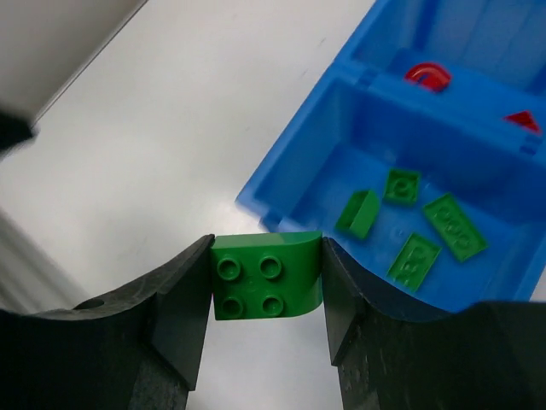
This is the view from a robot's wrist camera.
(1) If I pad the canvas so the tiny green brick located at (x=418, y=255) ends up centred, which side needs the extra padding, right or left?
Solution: right
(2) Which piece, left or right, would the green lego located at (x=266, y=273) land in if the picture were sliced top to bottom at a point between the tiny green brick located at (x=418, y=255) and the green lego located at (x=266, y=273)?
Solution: left
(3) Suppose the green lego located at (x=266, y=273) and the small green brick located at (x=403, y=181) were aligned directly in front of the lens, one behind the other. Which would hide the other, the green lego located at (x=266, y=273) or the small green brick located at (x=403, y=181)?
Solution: the green lego
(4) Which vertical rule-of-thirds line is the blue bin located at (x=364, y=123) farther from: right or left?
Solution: left
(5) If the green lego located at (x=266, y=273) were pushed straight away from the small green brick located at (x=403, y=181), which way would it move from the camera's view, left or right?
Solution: left
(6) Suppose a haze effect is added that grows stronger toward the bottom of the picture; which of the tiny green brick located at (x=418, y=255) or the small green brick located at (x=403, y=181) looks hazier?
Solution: the tiny green brick
